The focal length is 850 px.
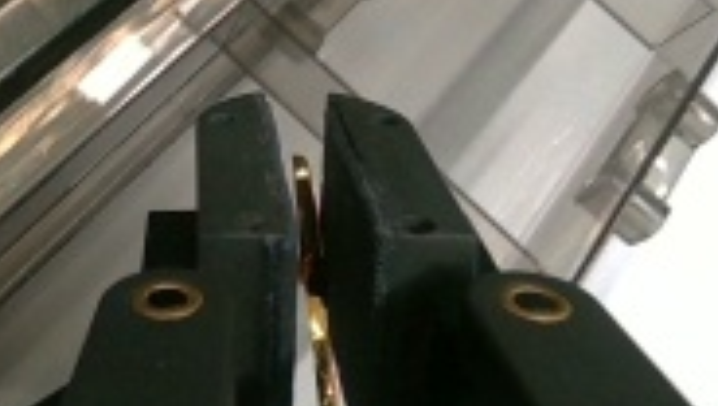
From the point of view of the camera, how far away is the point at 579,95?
0.745 ft

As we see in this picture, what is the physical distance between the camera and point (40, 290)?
0.163 meters

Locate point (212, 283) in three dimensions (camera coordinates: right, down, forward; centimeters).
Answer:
(-1.3, 0.7, 7.6)

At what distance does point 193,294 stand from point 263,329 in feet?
0.037

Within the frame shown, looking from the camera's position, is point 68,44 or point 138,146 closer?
point 68,44

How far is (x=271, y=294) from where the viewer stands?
0.272 ft

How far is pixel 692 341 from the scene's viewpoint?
21.4cm

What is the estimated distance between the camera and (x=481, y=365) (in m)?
0.073

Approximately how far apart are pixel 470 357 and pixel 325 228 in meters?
0.034

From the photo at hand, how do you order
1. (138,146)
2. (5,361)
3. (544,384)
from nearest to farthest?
(544,384)
(5,361)
(138,146)

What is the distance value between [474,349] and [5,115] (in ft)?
0.145

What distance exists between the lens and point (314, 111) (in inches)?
7.78

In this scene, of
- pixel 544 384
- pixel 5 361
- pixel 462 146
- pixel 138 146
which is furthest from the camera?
pixel 462 146

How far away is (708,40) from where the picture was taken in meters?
0.163

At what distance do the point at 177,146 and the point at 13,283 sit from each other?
0.149 feet

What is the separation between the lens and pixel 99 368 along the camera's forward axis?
0.064 metres

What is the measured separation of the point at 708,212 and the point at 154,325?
189mm

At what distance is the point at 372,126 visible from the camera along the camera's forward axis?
0.332 ft

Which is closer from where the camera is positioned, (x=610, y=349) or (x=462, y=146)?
(x=610, y=349)

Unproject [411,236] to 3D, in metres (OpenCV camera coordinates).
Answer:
(0.004, 0.003, 0.080)

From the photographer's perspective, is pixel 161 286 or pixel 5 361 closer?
pixel 161 286

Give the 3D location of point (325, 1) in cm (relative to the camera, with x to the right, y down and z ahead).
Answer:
(-0.8, -4.7, 19.6)
